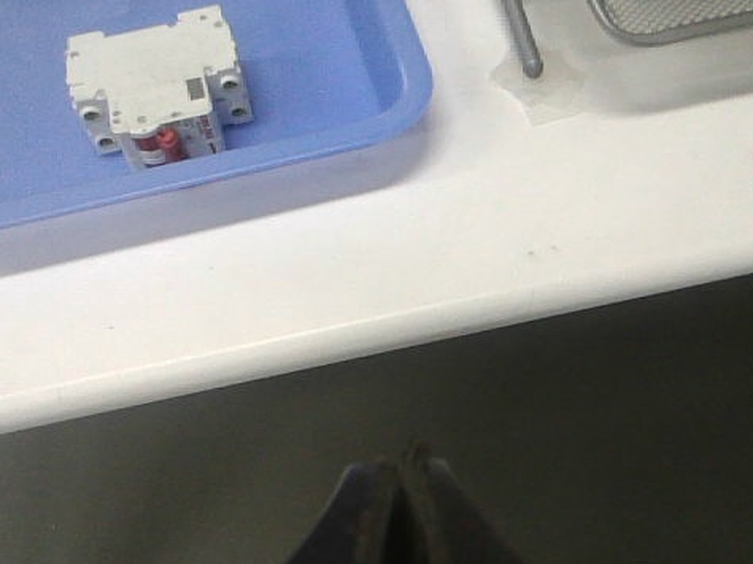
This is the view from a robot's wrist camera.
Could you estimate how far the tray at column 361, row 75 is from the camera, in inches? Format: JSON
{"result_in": 15.7}
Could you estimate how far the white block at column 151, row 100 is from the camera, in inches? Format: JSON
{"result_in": 13.7}
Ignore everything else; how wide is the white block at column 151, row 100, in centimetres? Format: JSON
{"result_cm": 7.6}
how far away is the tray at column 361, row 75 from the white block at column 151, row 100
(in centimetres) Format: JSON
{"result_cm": 10.8}
